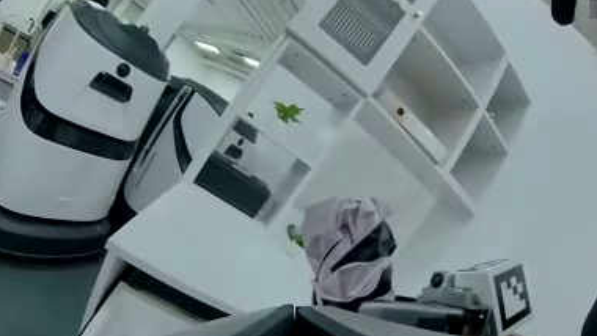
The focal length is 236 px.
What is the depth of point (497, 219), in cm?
76.9
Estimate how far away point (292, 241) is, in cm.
67.2
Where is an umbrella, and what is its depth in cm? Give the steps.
Pixel: (349, 247)
Edges: (340, 197), (360, 305)
Size in pixels = √((360 − 340)² + (305 − 197)²) = 110 px
True size ≈ 9.8 cm
Depth = focal length × true size / size in pixels = 236 × 9.8 / 110 = 21.0 cm
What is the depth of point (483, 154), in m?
0.92
